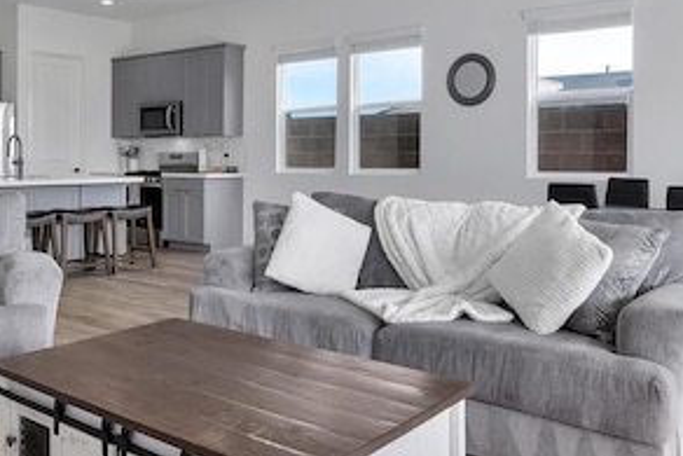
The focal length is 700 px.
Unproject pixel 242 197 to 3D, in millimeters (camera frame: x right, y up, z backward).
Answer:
(-1115, 356, -7660)

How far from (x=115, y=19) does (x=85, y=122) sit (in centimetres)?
134

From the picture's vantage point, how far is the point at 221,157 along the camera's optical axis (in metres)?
7.82

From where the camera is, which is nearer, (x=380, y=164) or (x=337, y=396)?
(x=337, y=396)

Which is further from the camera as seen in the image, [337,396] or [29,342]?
[29,342]

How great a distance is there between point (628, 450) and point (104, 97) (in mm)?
7556

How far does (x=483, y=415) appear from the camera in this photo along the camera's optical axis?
249 cm

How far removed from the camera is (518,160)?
5.70 meters

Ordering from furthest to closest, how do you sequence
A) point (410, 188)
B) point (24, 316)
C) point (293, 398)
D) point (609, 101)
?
point (410, 188), point (609, 101), point (24, 316), point (293, 398)

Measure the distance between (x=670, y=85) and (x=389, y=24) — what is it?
2.41m

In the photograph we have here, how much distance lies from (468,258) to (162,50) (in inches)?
244

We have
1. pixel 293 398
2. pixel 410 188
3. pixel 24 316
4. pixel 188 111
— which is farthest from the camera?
pixel 188 111

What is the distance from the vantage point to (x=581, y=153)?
551 centimetres

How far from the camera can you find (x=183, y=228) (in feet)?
24.8

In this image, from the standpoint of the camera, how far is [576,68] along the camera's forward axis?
5446 millimetres

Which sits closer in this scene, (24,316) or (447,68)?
(24,316)

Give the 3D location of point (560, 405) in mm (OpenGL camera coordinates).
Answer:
(681, -550, -2315)

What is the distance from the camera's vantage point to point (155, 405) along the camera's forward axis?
170cm

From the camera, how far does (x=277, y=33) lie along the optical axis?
23.3 feet

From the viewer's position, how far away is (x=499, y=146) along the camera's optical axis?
577 centimetres

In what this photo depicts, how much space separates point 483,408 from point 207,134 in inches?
223

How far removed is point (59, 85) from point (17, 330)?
5.95 metres

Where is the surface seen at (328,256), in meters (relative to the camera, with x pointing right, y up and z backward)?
(-0.07, -0.12, -3.20)
